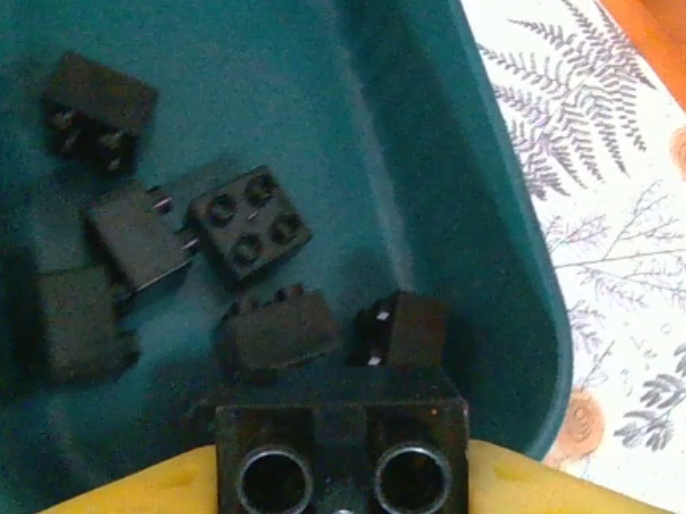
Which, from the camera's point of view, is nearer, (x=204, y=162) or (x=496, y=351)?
(x=496, y=351)

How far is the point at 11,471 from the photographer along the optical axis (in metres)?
0.134

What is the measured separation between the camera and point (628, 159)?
320 mm

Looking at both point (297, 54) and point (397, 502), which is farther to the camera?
point (297, 54)

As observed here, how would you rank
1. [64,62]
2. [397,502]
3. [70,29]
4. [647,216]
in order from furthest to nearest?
[647,216] → [70,29] → [64,62] → [397,502]

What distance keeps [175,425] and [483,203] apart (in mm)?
126

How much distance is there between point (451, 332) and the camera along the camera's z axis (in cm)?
23.0

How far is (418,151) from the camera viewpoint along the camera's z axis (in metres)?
0.238

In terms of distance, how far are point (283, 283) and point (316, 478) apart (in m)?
0.155

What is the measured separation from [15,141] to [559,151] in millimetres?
239

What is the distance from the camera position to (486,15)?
1.038ft

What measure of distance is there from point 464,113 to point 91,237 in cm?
13.0

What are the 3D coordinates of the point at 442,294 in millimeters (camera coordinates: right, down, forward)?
(37, 14, 234)

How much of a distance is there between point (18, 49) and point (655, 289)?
293 mm

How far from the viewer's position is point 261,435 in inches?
2.93

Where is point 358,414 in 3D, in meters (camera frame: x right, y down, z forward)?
(0.002, 0.019, 0.075)

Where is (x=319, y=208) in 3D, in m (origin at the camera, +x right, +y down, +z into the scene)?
(-0.009, -0.019, 0.243)

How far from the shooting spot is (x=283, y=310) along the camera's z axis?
19.2 centimetres

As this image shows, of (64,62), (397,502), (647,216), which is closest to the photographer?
(397,502)

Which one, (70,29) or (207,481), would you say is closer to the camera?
(207,481)

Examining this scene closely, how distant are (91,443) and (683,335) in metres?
0.263

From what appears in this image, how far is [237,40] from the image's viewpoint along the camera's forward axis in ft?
0.829

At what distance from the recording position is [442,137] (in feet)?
0.739
